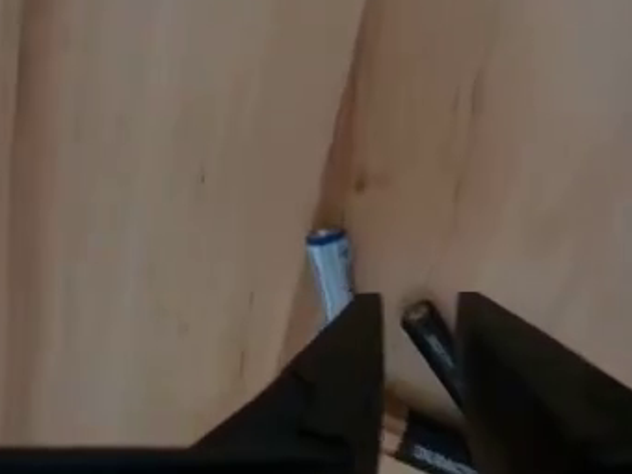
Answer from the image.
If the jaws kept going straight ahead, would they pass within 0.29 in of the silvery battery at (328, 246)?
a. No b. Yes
a. No
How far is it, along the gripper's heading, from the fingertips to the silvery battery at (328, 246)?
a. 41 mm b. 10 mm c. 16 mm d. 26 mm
a. 41 mm
